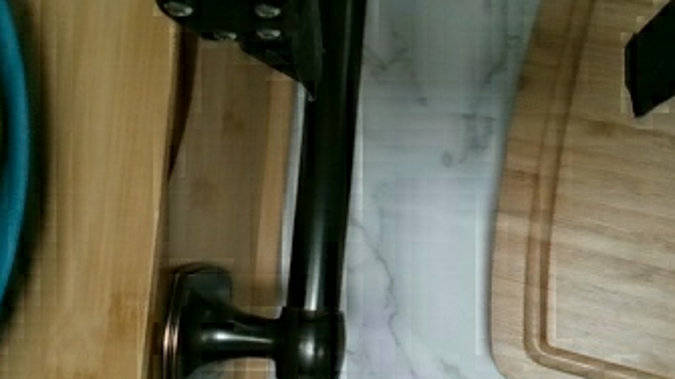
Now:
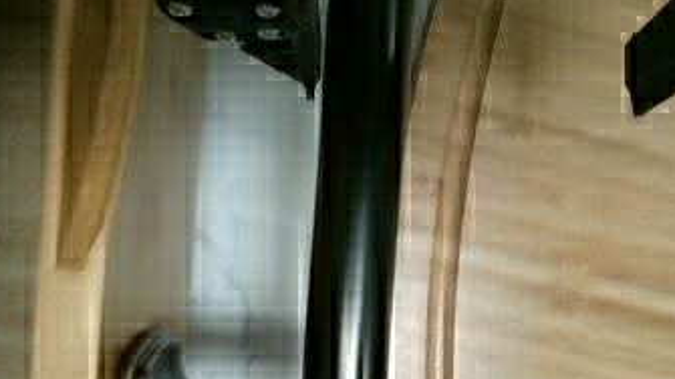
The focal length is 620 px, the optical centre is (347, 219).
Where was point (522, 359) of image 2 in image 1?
[607, 320]
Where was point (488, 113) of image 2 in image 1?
[575, 120]
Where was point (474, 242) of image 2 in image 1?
[564, 225]
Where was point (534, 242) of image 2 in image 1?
[617, 224]
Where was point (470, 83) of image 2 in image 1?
[560, 97]
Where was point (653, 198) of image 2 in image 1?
out of view
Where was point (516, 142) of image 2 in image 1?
[600, 143]
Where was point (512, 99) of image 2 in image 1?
[596, 108]
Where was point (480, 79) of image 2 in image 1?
[568, 94]
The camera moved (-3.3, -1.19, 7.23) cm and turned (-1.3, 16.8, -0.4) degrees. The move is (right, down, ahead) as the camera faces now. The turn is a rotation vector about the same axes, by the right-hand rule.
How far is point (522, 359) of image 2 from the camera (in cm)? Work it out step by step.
In image 1: (607, 320)
Lens distortion: small
Without the rotation = (607, 320) rotated by (1.3, -16.8, 0.4) degrees = (411, 300)
Disparity in x = 411 - 522 = -111 px
Pixels from centre = 411 - 347 = 64 px
Depth = (focal length · move right - pixels from centre · move ahead) / disparity = (620 · (-3.3) - 64 · 7.23) / (-111) = (-2046 - 462.72) / (-111) = -2508.72 / (-111) = 22.6 cm
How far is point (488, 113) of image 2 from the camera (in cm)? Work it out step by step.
In image 1: (575, 120)
Lens distortion: small
Without the rotation = (575, 120) rotated by (1.3, -16.8, 0.4) degrees = (385, 113)
Disparity in x = 385 - 488 = -103 px
Pixels from centre = 385 - 347 = 38 px
Depth = (focal length · move right - pixels from centre · move ahead) / disparity = (620 · (-3.3) - 38 · 7.23) / (-103) = (-2046 - 274.74) / (-103) = -2320.74 / (-103) = 22.5 cm
